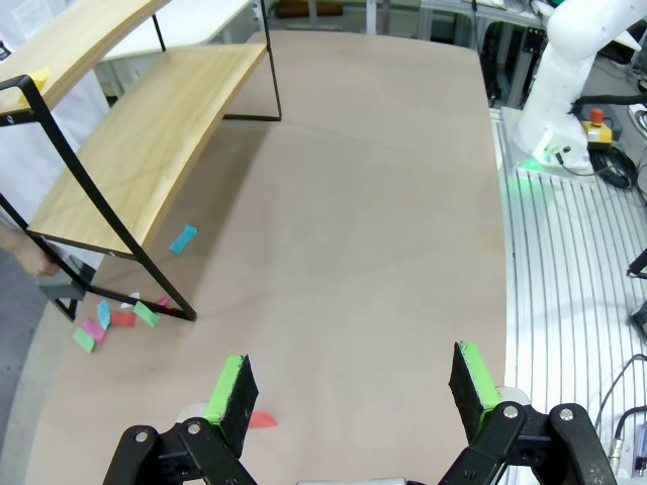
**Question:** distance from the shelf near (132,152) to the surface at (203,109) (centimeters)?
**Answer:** 10.5 cm

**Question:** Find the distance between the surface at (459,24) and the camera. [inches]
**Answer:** 79.3 in

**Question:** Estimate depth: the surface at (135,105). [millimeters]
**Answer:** 453 mm

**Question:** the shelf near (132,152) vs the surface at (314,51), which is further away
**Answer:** The surface at (314,51)

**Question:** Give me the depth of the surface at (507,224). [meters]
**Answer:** 0.678 m

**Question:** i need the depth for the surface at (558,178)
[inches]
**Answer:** 28.9 in

